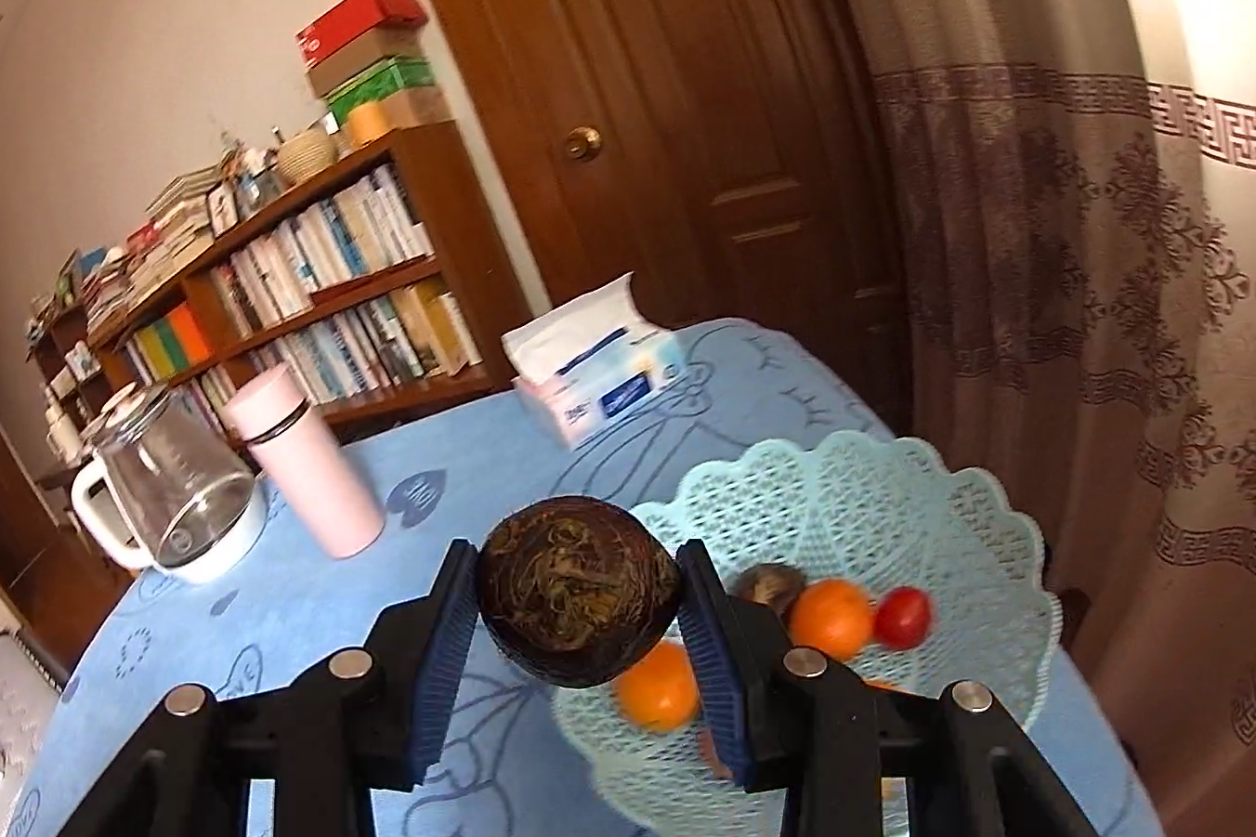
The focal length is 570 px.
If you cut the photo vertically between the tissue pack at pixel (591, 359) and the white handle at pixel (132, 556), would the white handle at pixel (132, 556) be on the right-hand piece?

No.

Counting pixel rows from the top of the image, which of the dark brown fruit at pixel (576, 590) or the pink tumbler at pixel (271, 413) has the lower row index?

The pink tumbler.

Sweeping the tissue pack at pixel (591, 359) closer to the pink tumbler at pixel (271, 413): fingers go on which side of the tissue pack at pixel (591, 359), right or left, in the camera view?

Right.

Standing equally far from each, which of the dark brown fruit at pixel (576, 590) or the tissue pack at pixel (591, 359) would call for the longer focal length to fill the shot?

The dark brown fruit.

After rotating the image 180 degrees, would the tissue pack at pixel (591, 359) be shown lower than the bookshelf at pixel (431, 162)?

No.

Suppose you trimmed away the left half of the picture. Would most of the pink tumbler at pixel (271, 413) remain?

No.

